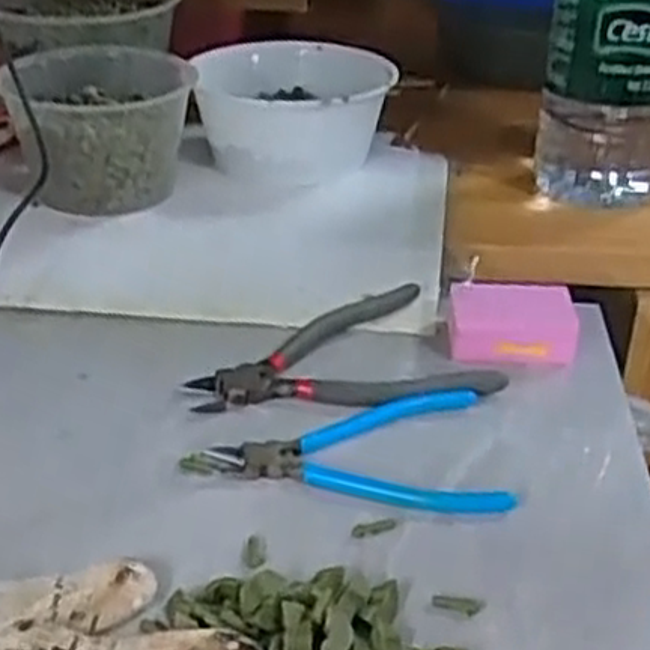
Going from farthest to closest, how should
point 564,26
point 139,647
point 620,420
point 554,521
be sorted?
1. point 564,26
2. point 620,420
3. point 554,521
4. point 139,647

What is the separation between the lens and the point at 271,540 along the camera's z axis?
490 millimetres

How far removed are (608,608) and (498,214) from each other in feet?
1.32

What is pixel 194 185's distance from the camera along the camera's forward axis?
0.84 metres

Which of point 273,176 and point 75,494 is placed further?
point 273,176

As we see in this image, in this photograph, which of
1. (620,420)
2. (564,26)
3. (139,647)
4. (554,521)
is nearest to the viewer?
(139,647)

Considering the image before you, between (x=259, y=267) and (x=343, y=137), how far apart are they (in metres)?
0.17

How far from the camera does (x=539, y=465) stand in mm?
540

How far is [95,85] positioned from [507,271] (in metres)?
0.36

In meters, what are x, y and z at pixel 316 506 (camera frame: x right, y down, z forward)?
(-0.004, 0.091, 0.521)

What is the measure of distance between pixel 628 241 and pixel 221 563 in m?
0.42

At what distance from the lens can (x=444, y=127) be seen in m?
1.02

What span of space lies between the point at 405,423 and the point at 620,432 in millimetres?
115

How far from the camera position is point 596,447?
55.1 cm

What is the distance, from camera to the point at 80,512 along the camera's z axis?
50.9 cm

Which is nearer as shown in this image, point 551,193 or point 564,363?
point 564,363

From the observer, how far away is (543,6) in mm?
949

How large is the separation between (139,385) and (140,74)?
0.34 meters

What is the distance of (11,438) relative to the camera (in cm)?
56.9

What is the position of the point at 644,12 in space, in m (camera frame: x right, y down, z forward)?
(0.216, -0.210, 0.734)

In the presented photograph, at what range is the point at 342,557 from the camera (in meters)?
0.48

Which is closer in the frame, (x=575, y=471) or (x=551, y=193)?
(x=575, y=471)

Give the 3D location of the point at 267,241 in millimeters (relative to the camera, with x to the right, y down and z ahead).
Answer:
(-41, -59, 750)
